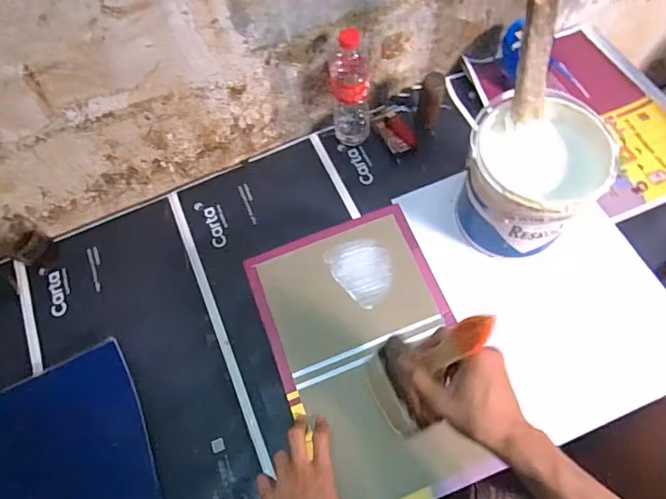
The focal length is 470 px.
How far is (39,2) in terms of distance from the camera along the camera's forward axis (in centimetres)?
55.0

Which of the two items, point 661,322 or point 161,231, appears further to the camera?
point 161,231

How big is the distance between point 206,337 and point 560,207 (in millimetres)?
555

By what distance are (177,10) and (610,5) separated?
2.945 feet

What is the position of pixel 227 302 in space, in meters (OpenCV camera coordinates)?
(-0.176, 0.089, 0.776)

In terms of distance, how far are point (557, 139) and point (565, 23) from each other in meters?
0.477

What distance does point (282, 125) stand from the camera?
2.929 ft

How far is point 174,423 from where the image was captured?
69.3 cm

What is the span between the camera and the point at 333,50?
76.9 cm

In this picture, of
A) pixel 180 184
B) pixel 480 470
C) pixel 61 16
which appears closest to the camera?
pixel 480 470

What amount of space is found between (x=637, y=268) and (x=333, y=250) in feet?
1.640

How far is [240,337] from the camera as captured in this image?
0.747m

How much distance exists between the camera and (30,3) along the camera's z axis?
54.6 centimetres

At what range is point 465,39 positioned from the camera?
2.926ft

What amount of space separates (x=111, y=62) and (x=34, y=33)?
9.3cm

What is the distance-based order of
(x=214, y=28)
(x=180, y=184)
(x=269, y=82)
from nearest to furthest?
(x=214, y=28)
(x=269, y=82)
(x=180, y=184)

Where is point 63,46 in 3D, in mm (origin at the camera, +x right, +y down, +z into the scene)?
(-347, -261, 600)

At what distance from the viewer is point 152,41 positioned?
2.104 ft

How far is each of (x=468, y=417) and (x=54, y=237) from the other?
771 mm

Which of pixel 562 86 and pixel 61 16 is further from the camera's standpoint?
pixel 562 86

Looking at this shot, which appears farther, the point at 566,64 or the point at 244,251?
the point at 566,64

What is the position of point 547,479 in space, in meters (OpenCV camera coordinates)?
(0.176, 0.189, 0.383)

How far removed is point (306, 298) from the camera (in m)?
0.634
